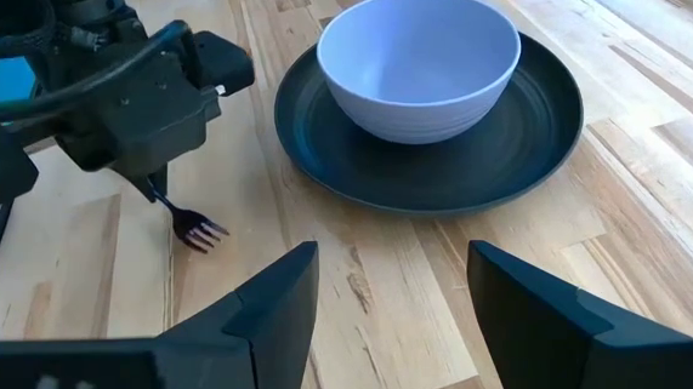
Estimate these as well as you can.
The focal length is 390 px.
Of the spot at (x=354, y=367) and the spot at (x=95, y=36), the more remote from the camera is the spot at (x=354, y=367).
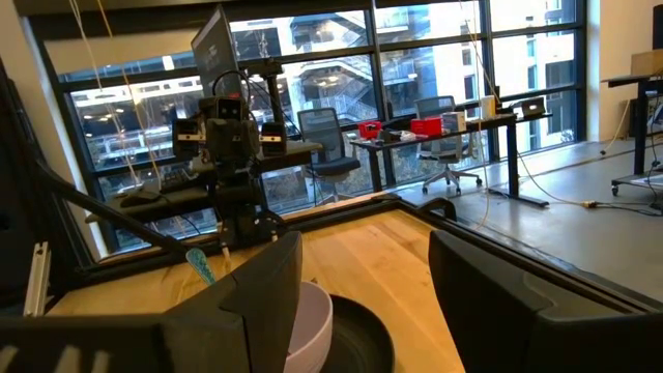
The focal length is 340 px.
Of the spot at (x=182, y=223) and the spot at (x=20, y=62), the more remote from the camera is the spot at (x=20, y=62).
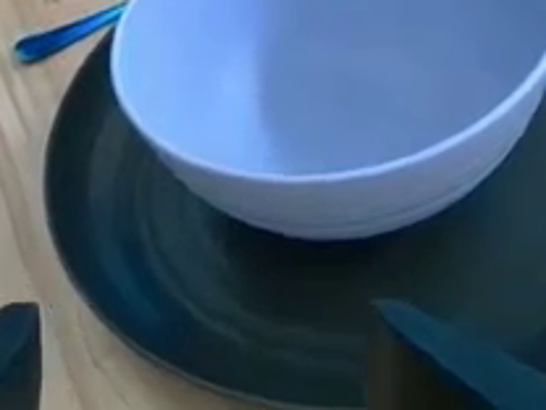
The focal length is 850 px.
Of the spot at (x=19, y=143) and the spot at (x=253, y=314), the more remote from the camera is the spot at (x=19, y=143).
